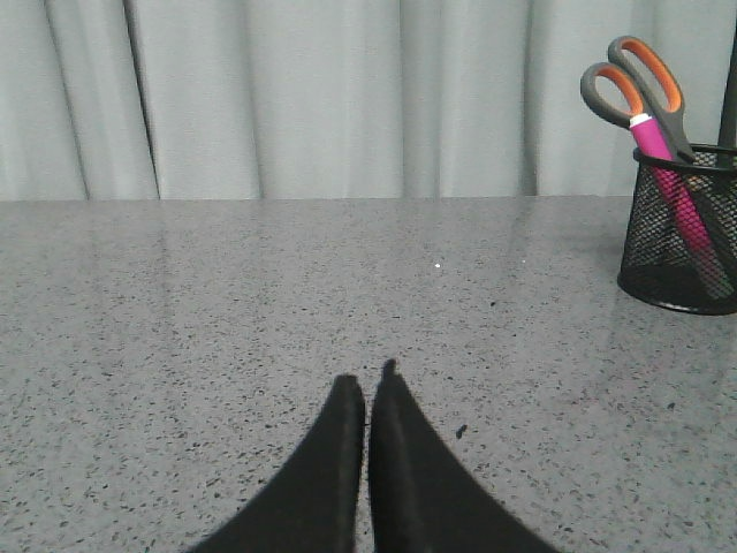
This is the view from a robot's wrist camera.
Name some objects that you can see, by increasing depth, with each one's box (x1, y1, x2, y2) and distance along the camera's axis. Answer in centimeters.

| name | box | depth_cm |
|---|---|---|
| black mesh pen holder | [617, 145, 737, 315] | 37.7 |
| pink marker | [630, 113, 734, 298] | 38.0 |
| gray and orange scissors | [580, 36, 696, 162] | 40.4 |

